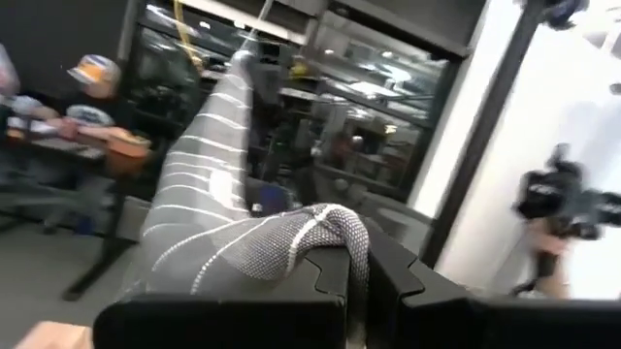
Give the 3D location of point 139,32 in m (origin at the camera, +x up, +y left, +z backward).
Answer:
(1.375, 1.641, -2.934)

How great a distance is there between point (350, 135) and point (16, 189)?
3073mm

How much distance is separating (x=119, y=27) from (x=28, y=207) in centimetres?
171.0

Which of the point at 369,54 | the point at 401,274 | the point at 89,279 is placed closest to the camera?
the point at 401,274

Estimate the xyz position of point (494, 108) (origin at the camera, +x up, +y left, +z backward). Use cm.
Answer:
(14.6, -37.7, -64.8)

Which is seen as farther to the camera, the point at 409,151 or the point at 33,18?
the point at 409,151

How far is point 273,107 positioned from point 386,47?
3.442 metres

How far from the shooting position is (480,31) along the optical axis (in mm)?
3311

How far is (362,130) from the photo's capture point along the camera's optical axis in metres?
3.712

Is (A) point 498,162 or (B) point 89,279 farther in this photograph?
(A) point 498,162

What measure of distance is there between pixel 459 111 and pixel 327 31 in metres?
1.696

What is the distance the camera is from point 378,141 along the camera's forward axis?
12.320ft

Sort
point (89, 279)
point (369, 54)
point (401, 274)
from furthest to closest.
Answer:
1. point (369, 54)
2. point (89, 279)
3. point (401, 274)

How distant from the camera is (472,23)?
10.907ft

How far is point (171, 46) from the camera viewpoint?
2979mm

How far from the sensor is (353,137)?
3.726 m

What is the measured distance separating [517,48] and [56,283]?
2.512 meters

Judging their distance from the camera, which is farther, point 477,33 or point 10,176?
point 477,33

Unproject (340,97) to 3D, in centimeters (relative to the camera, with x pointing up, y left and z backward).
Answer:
(92.0, -30.7, -358.3)

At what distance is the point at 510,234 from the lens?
2.915 metres

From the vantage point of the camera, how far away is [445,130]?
353.5 centimetres

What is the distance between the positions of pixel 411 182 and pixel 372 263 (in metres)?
3.976

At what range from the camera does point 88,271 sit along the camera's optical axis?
203.7cm
